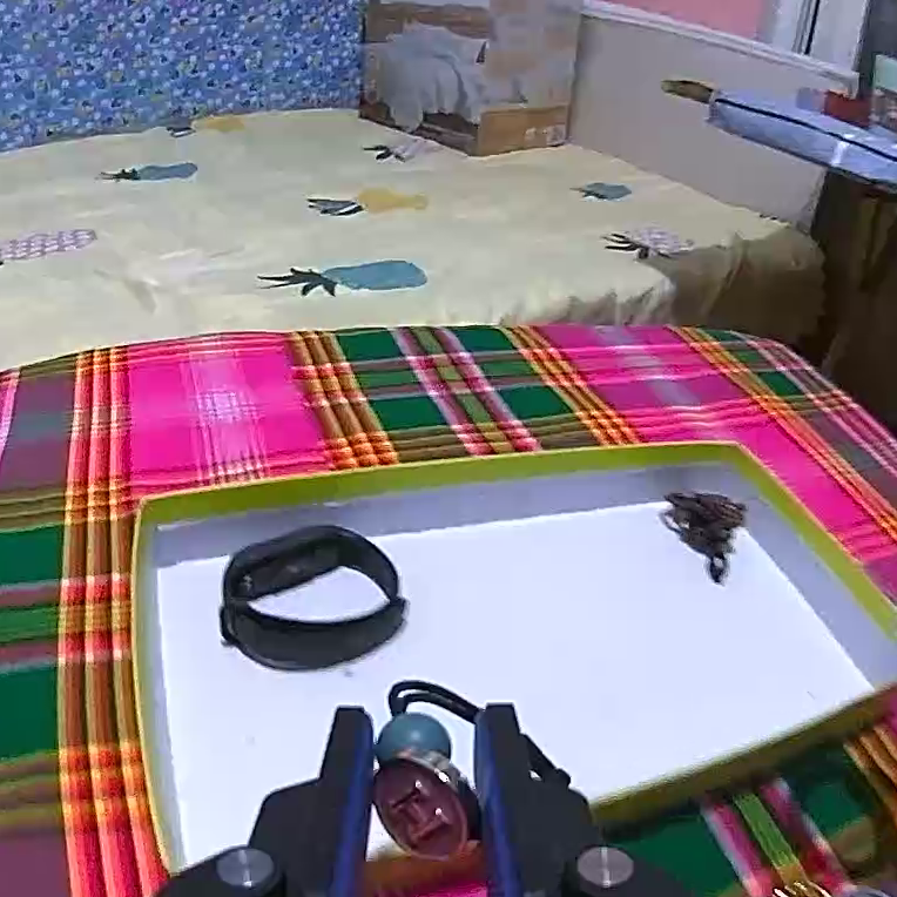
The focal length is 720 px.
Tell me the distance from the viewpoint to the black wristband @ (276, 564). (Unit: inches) 10.2 in
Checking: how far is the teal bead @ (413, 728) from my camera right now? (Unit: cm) 11.5 cm
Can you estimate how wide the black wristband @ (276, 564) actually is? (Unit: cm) 6.8 cm
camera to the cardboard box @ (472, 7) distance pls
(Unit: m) 1.106 m
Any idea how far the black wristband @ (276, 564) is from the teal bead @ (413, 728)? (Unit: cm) 15.5 cm
